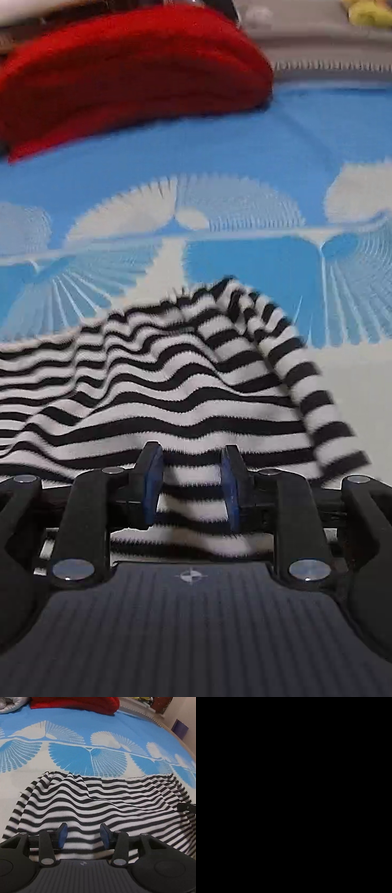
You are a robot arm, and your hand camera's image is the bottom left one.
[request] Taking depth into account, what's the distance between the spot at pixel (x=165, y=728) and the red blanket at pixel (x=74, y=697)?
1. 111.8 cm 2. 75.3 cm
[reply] 1.
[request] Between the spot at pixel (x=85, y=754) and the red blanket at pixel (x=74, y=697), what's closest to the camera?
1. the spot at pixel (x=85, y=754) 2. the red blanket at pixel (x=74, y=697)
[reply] 1.
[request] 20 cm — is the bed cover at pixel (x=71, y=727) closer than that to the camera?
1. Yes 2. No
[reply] 2.
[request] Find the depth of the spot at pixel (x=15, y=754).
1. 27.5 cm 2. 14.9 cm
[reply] 1.
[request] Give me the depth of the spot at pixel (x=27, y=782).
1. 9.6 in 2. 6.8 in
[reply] 1.
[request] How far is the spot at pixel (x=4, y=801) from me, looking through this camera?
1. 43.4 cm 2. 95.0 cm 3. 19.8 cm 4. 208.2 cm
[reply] 3.
